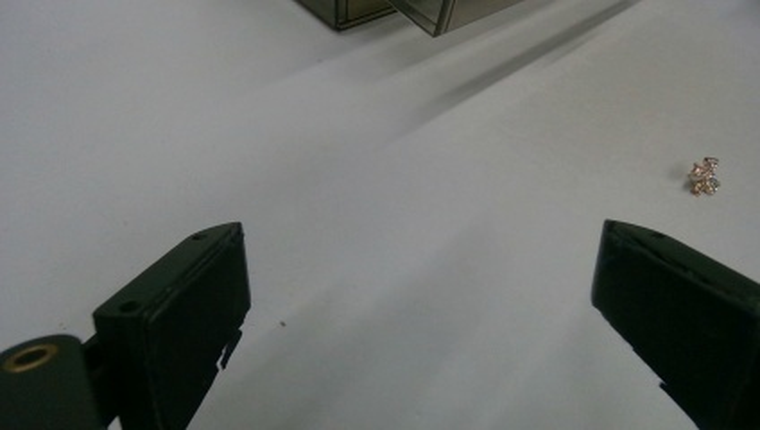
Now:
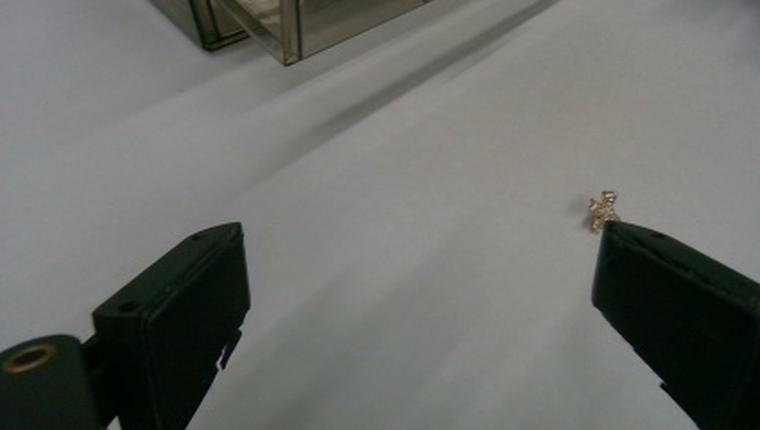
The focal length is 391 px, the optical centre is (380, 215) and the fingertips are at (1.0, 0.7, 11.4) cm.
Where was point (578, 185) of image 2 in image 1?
[676, 155]
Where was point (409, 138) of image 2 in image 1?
[521, 110]
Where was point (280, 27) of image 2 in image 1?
[427, 4]
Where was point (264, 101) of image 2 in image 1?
[389, 74]
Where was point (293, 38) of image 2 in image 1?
[447, 11]
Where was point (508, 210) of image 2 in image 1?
[615, 172]
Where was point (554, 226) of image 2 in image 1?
[658, 187]
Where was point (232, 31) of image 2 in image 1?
[360, 13]
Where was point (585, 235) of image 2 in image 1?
[687, 196]
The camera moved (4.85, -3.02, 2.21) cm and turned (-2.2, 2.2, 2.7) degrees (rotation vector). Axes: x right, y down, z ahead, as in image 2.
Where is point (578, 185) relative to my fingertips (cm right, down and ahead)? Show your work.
In image 1: (676, 155)
Lens distortion: small
Corrected for the turn = (676, 155) rotated by (2.2, -2.2, -2.7) degrees = (652, 128)
Disparity in x = 652 - 578 = 74 px
Pixels from centre = 652 - 380 = 272 px
Depth = (focal length · move right - pixels from centre · move ahead) / disparity = (391 · 4.85 - 272 · 2.21) / 74 = (1896.35 - 601.12) / 74 = 1295.23 / 74 = 17.5 cm
Right of the camera = (x - centre x) · depth / focal length = (578 - 380) · 17.5 / 391 = 8.9 cm
Down from the camera = (y - centre y) · depth / focal length = (185 - 215) · 17.5 / 391 = -1.3 cm
Offset = (right, down, depth) - fingertips = (8.9, -1.3, 17.5) - (1.0, 0.7, 11.4) = (7.9, -2.0, 6.1) cm
Would closing now pinch that exact spot? no
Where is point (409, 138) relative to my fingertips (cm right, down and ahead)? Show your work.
In image 1: (521, 110)
Lens distortion: small
Corrected for the turn = (521, 110) rotated by (2.2, -2.2, -2.7) degrees = (500, 89)
Disparity in x = 500 - 409 = 91 px
Pixels from centre = 500 - 380 = 120 px
Depth = (focal length · move right - pixels from centre · move ahead) / disparity = (391 · 4.85 - 120 · 2.21) / 91 = (1896.35 - 265.2) / 91 = 1631.15 / 91 = 17.9 cm
Right of the camera = (x - centre x) · depth / focal length = (409 - 380) · 17.9 / 391 = 1.3 cm
Down from the camera = (y - centre y) · depth / focal length = (138 - 215) · 17.9 / 391 = -3.5 cm
Offset = (right, down, depth) - fingertips = (1.3, -3.5, 17.9) - (1.0, 0.7, 11.4) = (0.3, -4.2, 6.5) cm
Would closing now pinch that exact spot? no
